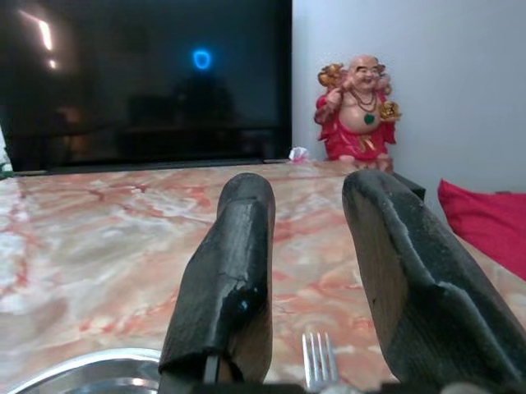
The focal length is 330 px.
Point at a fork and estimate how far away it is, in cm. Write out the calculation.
Position in the image: (320, 355)
Edge pixels: (304, 362), (334, 359)
Apparent span = sqrt((334 - 304)^2 + (362 - 359)^2) = 30 px
Actual span: about 2.4 cm
Depth = focal length * actual span / apparent span = 330 * 2.4 / 30 = 26.4 cm
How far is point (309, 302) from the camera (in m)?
0.326
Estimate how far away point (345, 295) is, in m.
0.335
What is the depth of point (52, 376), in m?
0.190
